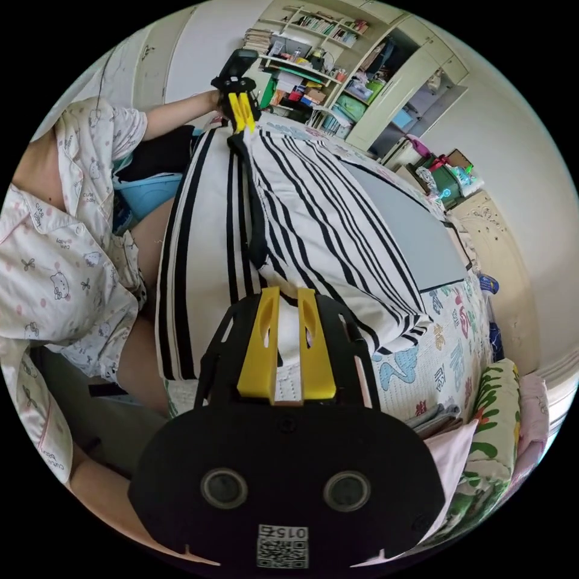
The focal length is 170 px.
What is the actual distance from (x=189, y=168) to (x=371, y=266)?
0.533 metres

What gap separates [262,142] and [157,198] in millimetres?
727

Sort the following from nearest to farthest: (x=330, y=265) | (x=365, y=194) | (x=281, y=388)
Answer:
(x=281, y=388), (x=330, y=265), (x=365, y=194)

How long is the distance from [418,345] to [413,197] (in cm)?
133.2

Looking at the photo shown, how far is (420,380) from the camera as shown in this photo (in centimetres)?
36.6

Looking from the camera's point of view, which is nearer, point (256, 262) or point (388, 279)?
point (256, 262)

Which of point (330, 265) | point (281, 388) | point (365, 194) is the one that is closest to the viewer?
point (281, 388)

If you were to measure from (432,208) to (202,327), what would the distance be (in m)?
2.269

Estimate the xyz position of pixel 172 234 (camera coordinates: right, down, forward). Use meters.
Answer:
(-0.213, -0.108, 0.255)

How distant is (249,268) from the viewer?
286 millimetres

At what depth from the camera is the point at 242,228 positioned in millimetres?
308

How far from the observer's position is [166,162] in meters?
0.618

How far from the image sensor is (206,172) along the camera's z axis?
1.079ft

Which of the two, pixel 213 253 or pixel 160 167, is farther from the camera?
pixel 160 167

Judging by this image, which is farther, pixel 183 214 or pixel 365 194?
pixel 365 194

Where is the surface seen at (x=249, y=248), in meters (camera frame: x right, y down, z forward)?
(-0.073, -0.082, 0.293)

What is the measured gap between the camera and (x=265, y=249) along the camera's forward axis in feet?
0.917

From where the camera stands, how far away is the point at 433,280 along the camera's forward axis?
1.893ft

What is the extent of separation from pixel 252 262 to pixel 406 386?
0.477 m

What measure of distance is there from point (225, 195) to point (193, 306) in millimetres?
254

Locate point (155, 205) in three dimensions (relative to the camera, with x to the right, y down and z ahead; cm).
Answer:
(-81.8, -54.1, 75.6)

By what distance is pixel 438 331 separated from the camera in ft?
1.565

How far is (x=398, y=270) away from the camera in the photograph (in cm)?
44.9
